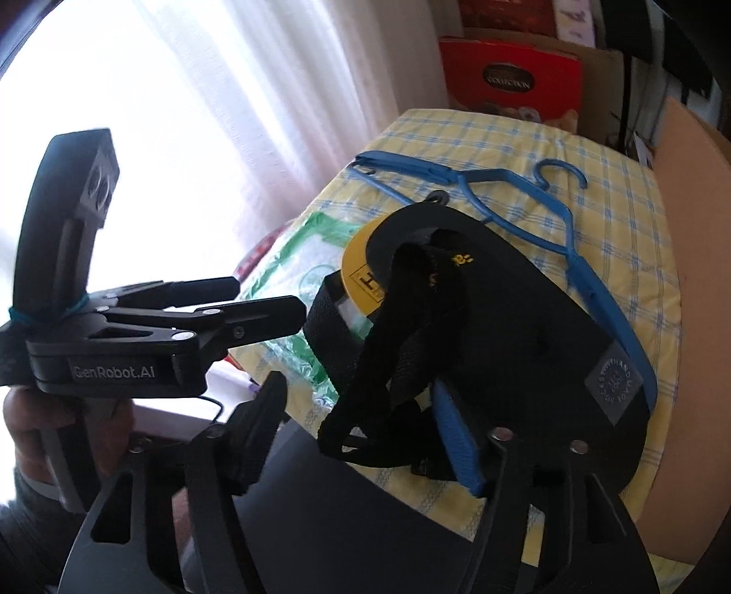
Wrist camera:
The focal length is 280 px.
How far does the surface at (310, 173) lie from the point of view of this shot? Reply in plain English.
The surface at (310, 173) sits 47.0 centimetres from the camera.
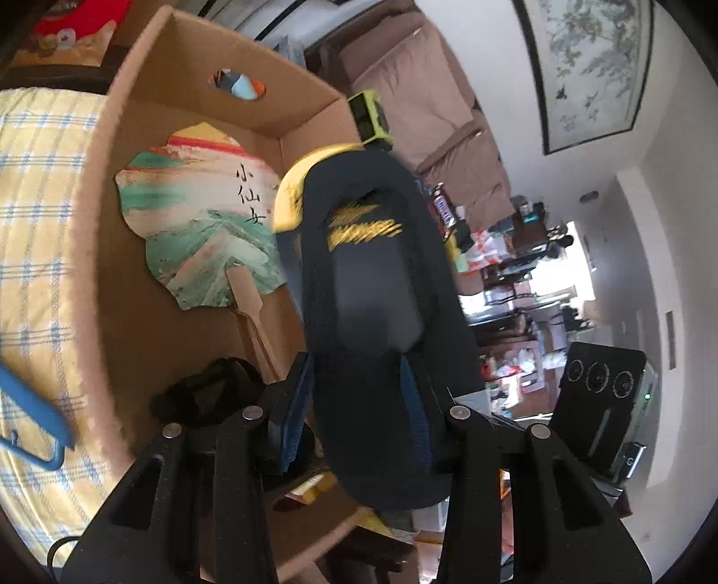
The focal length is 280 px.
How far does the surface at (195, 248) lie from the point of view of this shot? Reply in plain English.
The surface at (195, 248) sits 19.5 centimetres from the camera.
